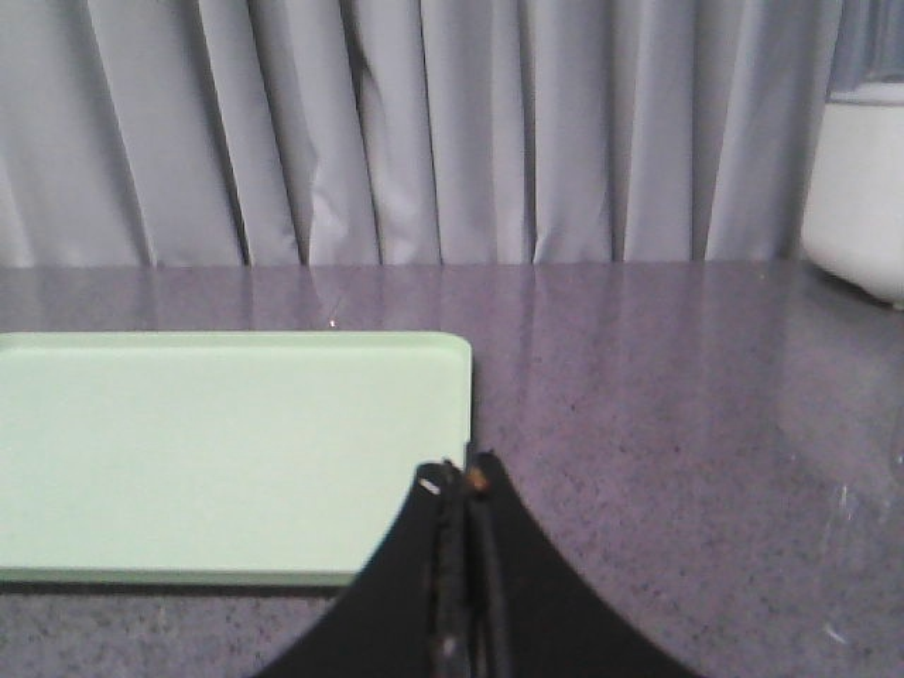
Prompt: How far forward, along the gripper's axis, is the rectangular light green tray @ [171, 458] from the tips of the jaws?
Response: 22.6 centimeters

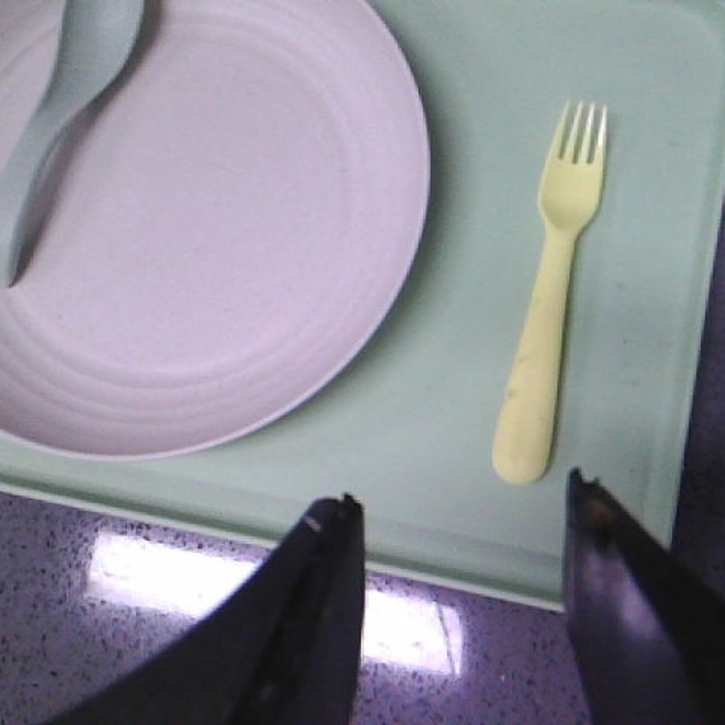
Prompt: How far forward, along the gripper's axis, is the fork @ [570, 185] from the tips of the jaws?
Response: 22.0 centimeters

